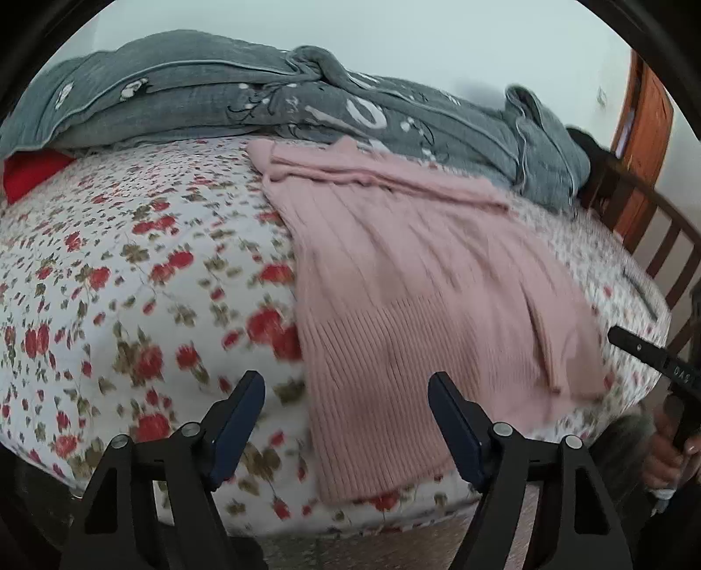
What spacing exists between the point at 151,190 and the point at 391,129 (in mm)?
479

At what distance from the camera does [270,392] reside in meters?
0.132

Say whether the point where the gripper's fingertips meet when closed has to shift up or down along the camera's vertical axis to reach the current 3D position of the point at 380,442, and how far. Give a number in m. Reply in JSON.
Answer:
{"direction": "down", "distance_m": 0.035}

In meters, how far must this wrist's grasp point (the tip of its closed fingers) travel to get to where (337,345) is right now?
0.018

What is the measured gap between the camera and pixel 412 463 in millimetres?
121

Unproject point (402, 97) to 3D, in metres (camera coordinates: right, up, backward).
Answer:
(0.128, 0.469, -0.468)

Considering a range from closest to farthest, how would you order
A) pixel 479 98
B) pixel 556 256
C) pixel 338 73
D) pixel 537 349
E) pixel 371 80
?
pixel 537 349 < pixel 556 256 < pixel 338 73 < pixel 371 80 < pixel 479 98

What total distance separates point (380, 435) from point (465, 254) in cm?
17.0

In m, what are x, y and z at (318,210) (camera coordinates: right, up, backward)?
(-0.024, 0.082, -0.226)

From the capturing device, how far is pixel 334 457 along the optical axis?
0.384ft

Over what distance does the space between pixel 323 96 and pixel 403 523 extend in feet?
2.049

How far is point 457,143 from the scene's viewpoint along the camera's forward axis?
0.519m

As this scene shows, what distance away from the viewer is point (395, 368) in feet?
0.465

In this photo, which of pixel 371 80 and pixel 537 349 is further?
pixel 371 80

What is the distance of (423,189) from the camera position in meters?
0.315

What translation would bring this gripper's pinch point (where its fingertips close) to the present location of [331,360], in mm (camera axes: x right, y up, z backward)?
(-8, 6, -7)

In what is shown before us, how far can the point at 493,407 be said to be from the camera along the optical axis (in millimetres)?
145

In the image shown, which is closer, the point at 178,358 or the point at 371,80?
the point at 178,358

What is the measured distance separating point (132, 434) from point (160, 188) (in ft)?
0.832

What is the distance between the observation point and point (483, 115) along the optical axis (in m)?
0.536

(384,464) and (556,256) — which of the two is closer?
(384,464)

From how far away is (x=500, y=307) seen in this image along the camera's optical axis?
18.2 centimetres

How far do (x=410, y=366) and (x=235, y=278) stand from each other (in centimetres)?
11.7

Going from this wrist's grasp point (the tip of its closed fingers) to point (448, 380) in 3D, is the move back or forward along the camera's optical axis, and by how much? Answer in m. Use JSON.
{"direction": "back", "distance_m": 0.032}

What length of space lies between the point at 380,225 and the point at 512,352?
14.7cm

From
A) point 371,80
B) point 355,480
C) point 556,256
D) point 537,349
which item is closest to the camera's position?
point 355,480

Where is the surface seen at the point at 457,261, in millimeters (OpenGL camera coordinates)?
(92, 35, -207)
